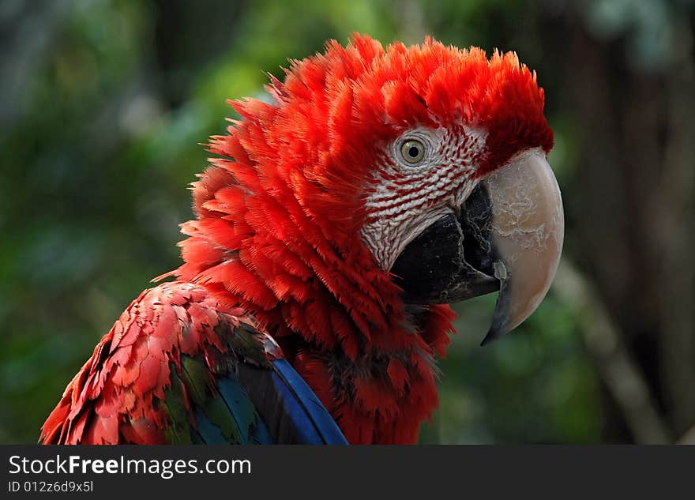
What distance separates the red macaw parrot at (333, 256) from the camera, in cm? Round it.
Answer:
About 48cm
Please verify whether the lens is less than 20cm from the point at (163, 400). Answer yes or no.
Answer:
No
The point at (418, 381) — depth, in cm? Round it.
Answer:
About 49cm
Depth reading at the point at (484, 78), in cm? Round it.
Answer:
About 48cm
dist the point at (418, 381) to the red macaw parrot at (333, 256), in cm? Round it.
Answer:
About 7cm
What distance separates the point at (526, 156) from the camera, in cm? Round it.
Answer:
About 49cm
